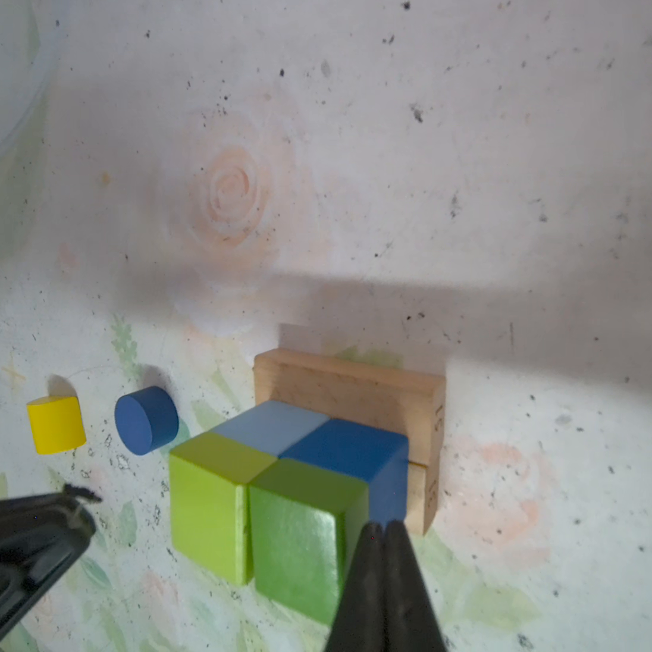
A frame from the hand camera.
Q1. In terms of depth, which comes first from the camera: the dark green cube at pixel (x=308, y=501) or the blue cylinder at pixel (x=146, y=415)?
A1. the dark green cube

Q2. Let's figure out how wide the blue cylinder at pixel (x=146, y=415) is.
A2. 31 millimetres

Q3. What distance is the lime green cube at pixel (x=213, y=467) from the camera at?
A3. 111 millimetres

